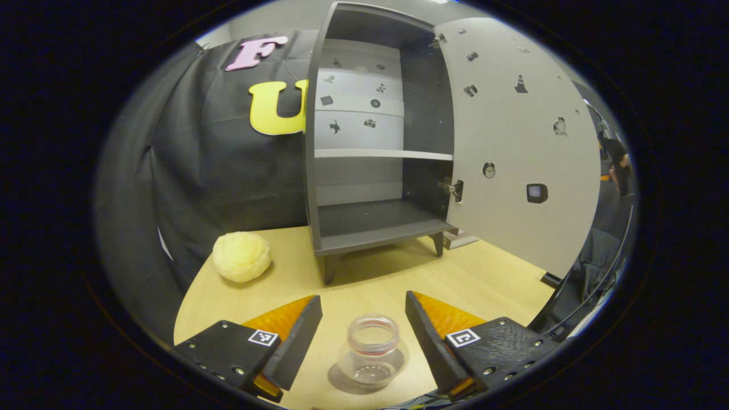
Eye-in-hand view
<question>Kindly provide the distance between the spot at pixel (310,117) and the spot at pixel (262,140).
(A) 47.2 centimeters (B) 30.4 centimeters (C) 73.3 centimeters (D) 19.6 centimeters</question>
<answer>(A)</answer>
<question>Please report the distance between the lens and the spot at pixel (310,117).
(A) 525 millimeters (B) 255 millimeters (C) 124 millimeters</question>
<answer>(B)</answer>
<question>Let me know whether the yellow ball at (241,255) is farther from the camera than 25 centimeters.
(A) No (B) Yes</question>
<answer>(B)</answer>
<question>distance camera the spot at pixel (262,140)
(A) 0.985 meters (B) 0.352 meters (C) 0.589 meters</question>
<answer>(C)</answer>
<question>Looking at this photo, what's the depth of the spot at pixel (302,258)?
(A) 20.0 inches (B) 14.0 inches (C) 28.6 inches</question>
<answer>(A)</answer>
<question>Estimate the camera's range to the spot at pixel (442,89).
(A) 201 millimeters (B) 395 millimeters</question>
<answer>(B)</answer>
